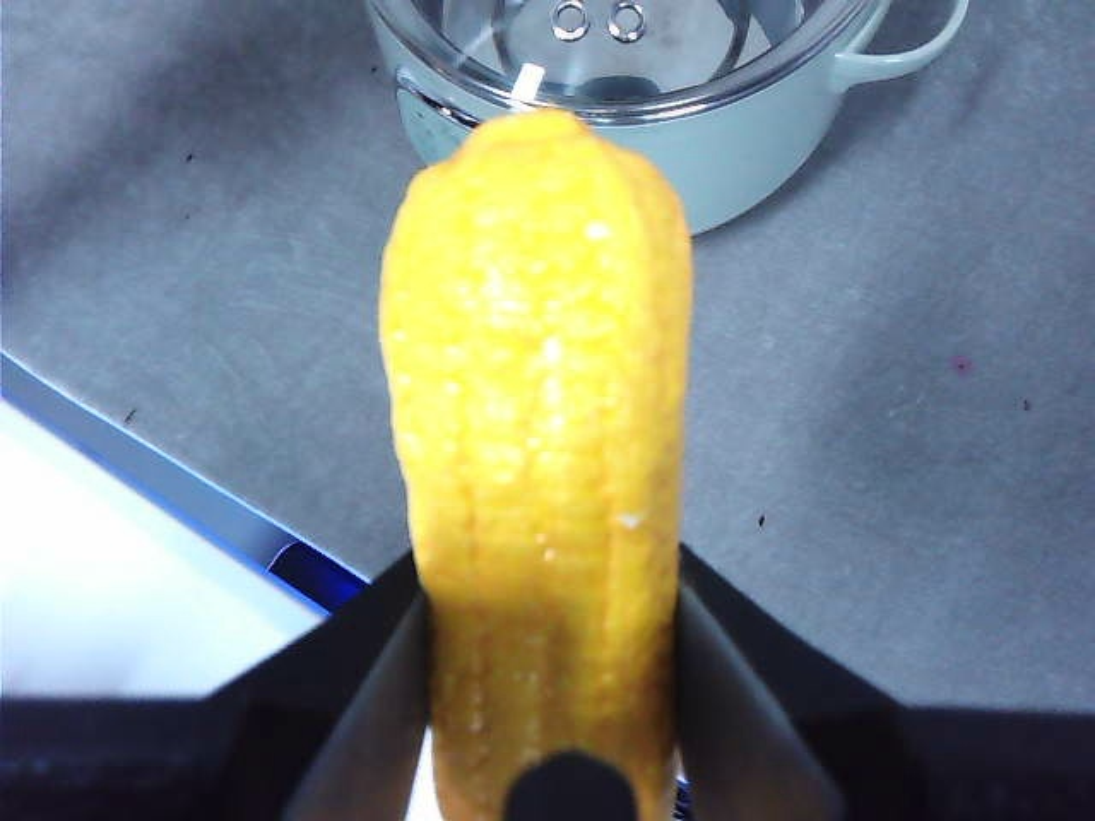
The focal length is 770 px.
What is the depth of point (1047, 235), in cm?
41.6
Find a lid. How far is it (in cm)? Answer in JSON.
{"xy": [599, 59], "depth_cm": 42.6}
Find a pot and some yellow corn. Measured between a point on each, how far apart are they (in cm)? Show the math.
Pot: pixel (724, 89), depth ≈ 30.1 cm
Yellow corn: pixel (538, 289), depth ≈ 9.1 cm
Offset across the image ≈ 12.8 cm
Depth offset = 30.1 - 9.1 = 21.0 cm
Total distance = √(offset across the image² + depth offset²) = √(12.8² + 21.0²) = 24.6 cm
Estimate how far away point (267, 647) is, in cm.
40.9
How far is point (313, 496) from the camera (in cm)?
42.0
